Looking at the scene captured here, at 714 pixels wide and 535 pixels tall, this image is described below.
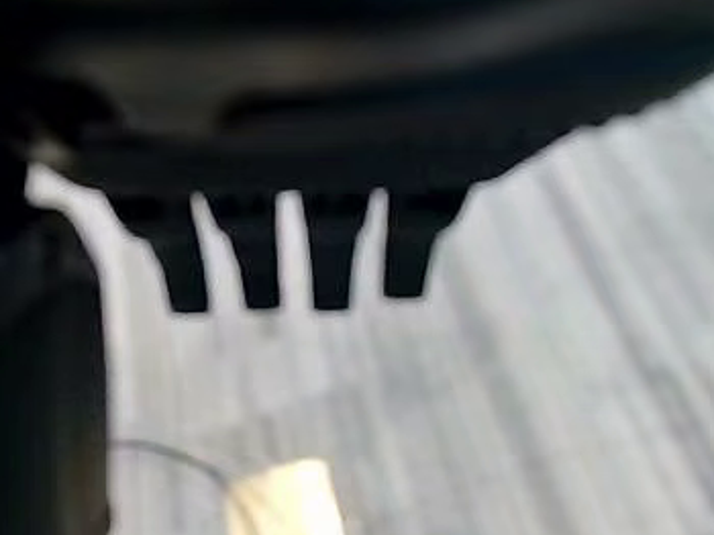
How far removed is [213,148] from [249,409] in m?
0.70

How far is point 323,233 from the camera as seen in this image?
0.394 feet

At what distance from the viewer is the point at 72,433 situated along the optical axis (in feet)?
0.32

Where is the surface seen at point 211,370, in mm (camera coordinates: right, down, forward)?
(-187, 133, 774)

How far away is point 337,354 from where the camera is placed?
2.396ft

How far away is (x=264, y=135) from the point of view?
6.6cm

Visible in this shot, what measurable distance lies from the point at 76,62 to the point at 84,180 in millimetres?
22

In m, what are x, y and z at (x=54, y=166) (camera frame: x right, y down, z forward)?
(-0.037, -0.012, 0.074)

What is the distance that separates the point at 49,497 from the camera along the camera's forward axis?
9.3cm

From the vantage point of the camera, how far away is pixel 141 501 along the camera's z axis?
725mm

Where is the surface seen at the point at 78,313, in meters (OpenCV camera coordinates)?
(-0.045, 0.007, 0.097)

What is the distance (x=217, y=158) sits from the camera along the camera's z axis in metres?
0.07

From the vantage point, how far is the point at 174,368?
79.5cm

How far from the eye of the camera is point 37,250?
0.282 ft

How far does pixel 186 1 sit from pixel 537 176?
29.11 inches

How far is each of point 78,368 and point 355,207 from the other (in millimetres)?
55

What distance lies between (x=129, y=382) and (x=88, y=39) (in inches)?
32.61
